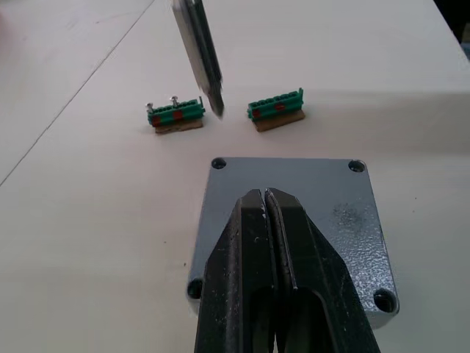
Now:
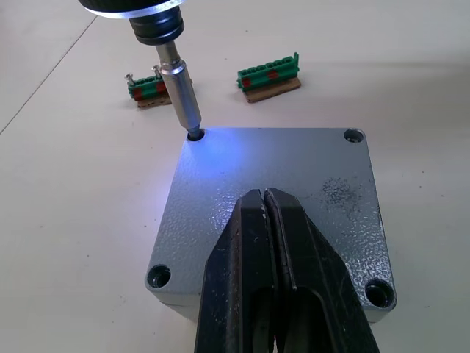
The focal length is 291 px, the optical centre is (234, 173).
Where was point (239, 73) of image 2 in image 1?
[250, 105]
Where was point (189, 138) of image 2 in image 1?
[212, 166]
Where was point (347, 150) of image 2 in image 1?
[351, 179]
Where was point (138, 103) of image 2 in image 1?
[156, 129]
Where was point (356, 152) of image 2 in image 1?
[359, 181]
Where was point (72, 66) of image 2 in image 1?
[93, 93]
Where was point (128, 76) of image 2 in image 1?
[148, 105]
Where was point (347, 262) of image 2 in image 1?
[357, 274]
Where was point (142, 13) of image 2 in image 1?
moved
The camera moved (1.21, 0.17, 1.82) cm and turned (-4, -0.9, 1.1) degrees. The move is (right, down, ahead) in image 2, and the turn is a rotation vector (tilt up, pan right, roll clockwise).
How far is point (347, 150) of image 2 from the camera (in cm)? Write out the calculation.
Same point in image 1: (351, 179)
Lens distortion: small
Corrected for the turn = (351, 179) rotated by (4, 0.9, -1.1) degrees = (356, 156)
Parallax in x = 356 - 347 = 9 px, too small to triangulate
Depth by eye: about 11.5 cm
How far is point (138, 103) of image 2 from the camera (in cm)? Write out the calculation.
Same point in image 1: (156, 129)
Lens distortion: small
Corrected for the turn = (156, 129) rotated by (4, 0.9, -1.1) degrees = (159, 110)
Parallax in x = 159 - 138 = 21 px
Pixels from centre = 159 - 234 = -75 px
Depth = (focal length * move right - pixels from centre * move ahead) / parallax = (291 * 1.21 - (-75) * 1.82) / 21 = (352.11 - (-136.5)) / 21 = 488.61 / 21 = 23.3 cm
